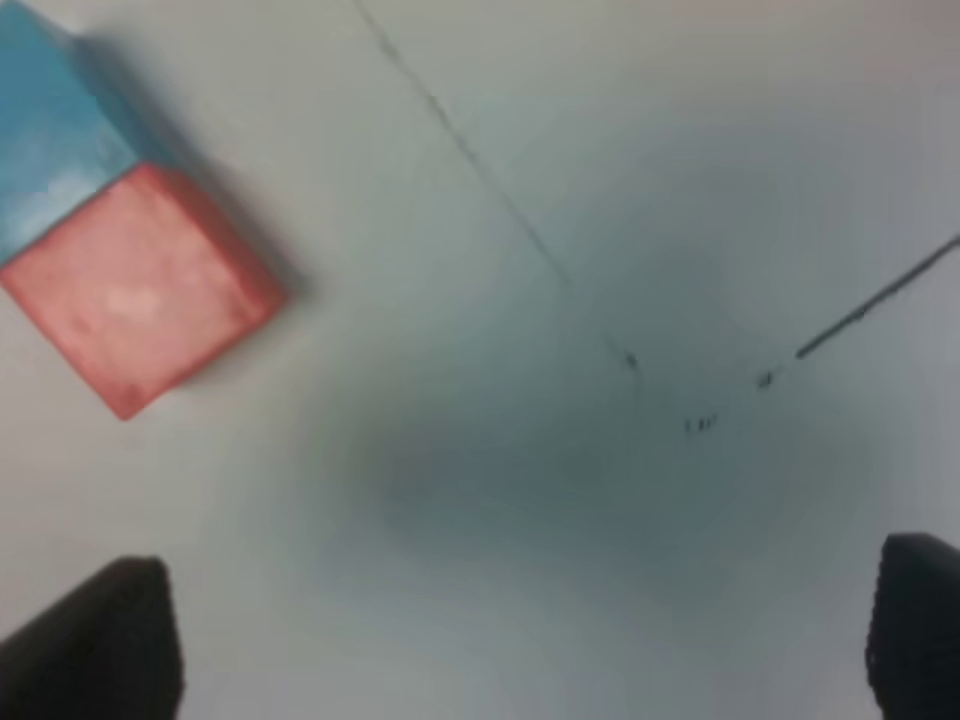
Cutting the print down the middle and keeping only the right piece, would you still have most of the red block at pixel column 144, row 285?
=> no
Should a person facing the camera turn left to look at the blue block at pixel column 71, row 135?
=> no
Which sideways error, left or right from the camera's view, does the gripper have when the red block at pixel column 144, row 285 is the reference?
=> right
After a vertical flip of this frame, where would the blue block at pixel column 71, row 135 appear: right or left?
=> left
